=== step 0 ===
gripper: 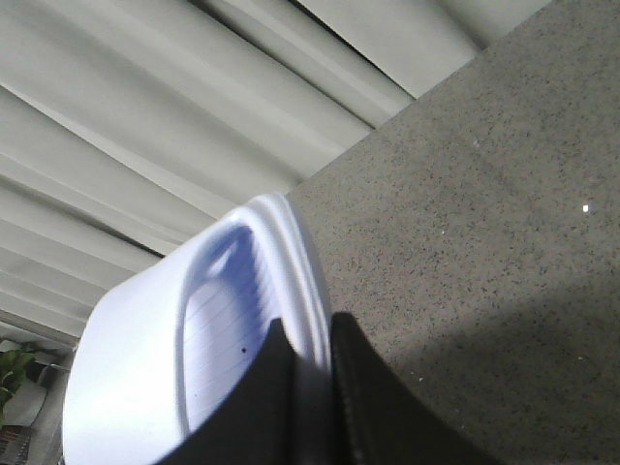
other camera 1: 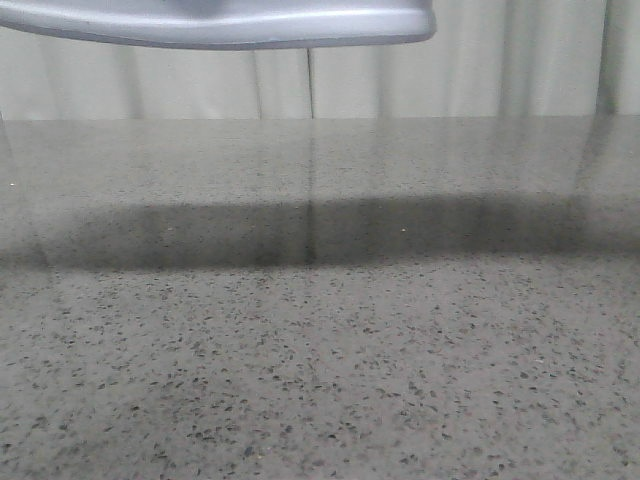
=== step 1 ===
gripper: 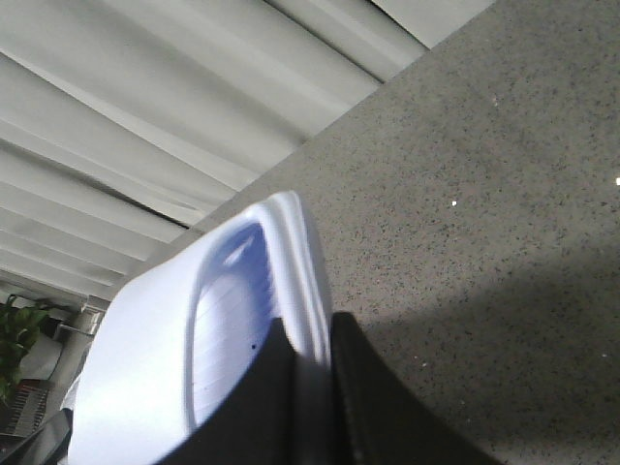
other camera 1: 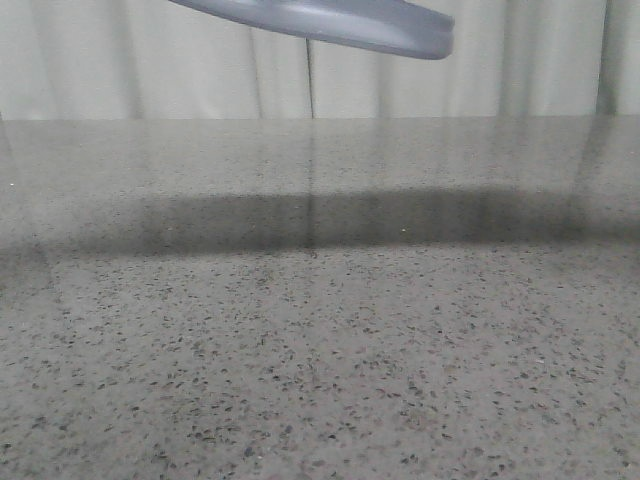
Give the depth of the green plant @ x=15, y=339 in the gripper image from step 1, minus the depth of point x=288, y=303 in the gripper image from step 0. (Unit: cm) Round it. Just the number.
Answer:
142
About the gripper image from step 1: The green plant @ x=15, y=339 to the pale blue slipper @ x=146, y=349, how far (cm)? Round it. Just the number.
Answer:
168
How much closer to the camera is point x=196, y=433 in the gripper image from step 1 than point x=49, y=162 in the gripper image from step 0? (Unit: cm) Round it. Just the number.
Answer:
72
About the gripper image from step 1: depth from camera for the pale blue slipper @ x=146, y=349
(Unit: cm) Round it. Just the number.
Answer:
14
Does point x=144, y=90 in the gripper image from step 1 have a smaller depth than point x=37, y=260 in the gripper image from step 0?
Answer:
Yep.
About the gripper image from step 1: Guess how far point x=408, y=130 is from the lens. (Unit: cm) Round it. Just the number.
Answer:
52
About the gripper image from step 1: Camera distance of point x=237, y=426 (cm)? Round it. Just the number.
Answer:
7
